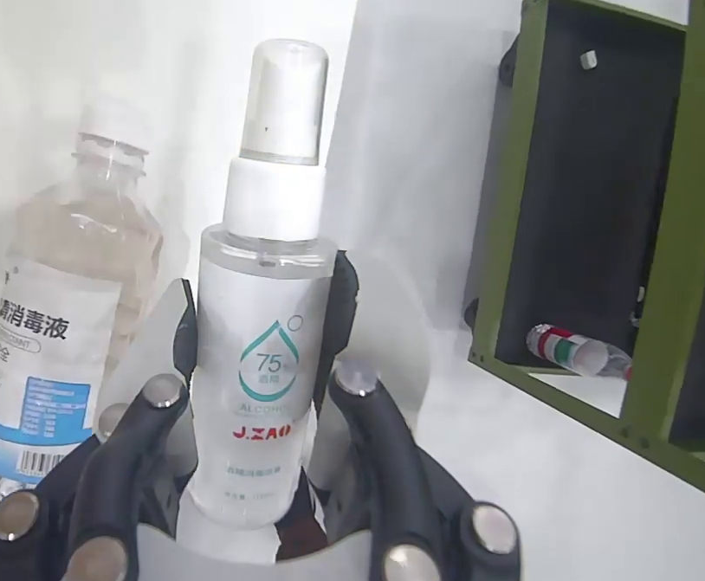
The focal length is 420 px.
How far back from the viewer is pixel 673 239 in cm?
50.8

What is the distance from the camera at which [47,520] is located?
5.9 cm

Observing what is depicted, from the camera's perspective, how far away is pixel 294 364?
4.42 inches

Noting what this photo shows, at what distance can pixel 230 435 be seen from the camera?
0.113 m

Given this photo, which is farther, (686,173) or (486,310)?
(486,310)

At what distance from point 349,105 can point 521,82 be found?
30.8 centimetres

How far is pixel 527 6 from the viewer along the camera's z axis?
30.43 inches

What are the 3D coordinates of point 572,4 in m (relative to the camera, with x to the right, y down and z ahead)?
(0.380, -0.495, 0.763)

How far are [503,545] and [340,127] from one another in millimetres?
839

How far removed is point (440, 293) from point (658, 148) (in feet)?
1.626

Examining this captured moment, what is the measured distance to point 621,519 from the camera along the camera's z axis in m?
1.159

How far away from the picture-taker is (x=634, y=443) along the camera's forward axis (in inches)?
20.90

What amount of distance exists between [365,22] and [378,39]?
0.138 feet

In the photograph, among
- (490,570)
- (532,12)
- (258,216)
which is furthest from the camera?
(532,12)

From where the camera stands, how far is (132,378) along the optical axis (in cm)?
8.5

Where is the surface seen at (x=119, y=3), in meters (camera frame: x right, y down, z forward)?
(-0.118, -0.150, 0.189)

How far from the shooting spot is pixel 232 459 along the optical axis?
11.5cm

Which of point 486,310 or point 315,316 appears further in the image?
point 486,310

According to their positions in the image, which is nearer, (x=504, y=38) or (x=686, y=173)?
(x=686, y=173)

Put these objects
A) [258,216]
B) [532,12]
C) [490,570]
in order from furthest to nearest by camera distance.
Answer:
1. [532,12]
2. [258,216]
3. [490,570]

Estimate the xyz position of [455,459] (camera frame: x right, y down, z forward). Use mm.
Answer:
(222, 379, 978)

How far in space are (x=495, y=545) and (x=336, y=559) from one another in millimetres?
28

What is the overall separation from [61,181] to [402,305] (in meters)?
0.192
